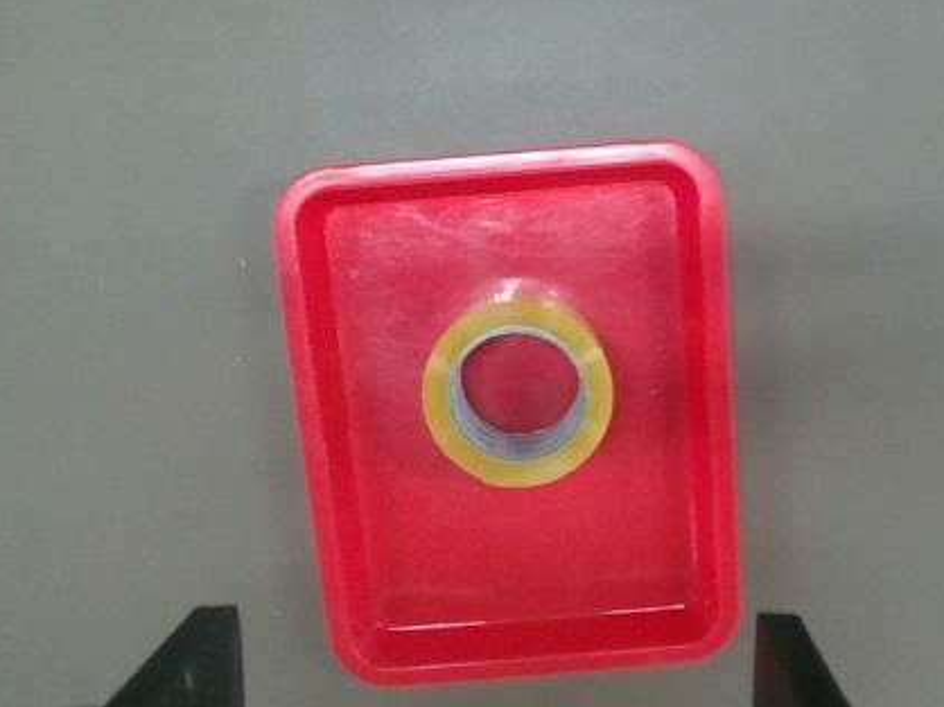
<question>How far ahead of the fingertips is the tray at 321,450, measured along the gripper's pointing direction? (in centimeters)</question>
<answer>36.9</answer>
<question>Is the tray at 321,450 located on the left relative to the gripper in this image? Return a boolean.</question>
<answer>true</answer>
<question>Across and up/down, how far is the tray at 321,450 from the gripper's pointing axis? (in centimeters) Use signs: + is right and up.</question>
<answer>[-13.4, -6.6]</answer>
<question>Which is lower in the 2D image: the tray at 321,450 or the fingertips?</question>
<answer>the fingertips</answer>
